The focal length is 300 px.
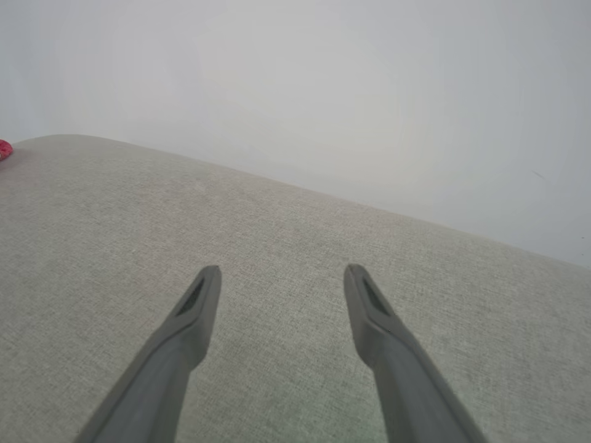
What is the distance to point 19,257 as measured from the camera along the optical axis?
0.719ft

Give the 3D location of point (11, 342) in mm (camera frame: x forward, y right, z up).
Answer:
(165, -166, -71)

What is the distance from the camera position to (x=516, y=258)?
0.930 feet

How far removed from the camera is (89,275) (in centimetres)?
20.9

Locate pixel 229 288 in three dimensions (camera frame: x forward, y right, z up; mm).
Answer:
(209, -45, -46)

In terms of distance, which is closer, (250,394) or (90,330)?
(250,394)

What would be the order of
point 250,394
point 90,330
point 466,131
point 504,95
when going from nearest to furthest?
1. point 250,394
2. point 90,330
3. point 504,95
4. point 466,131

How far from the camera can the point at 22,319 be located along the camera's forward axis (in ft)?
0.58

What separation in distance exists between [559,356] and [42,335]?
311mm

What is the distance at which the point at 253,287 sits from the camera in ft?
0.69

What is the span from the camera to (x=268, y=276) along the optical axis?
0.727 ft

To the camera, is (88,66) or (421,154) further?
(88,66)

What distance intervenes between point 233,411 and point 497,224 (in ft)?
1.45

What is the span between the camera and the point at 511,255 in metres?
0.29

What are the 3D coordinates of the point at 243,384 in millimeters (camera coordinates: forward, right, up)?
(158, -27, -85)

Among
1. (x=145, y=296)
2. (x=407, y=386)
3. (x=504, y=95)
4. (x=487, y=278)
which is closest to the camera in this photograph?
(x=407, y=386)

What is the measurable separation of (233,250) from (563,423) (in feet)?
0.72

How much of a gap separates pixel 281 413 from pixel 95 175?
0.33 m

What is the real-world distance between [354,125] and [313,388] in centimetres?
37.3

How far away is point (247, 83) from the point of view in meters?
0.47

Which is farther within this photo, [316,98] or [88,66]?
[88,66]

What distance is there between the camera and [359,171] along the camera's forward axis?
48.4 centimetres

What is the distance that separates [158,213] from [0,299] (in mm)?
128
